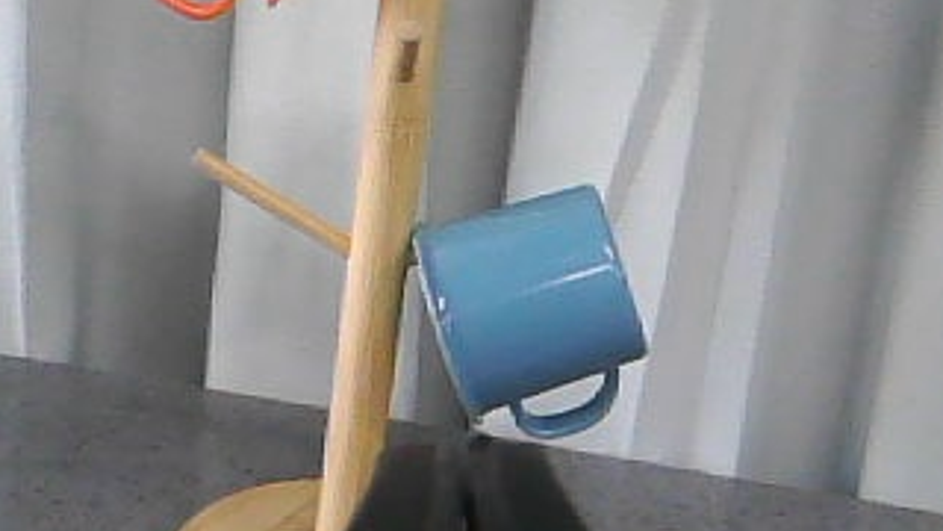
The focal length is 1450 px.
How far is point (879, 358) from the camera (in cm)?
68.0
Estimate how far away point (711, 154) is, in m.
0.644
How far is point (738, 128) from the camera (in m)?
0.645
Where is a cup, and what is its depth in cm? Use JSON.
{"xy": [523, 278], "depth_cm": 49.3}
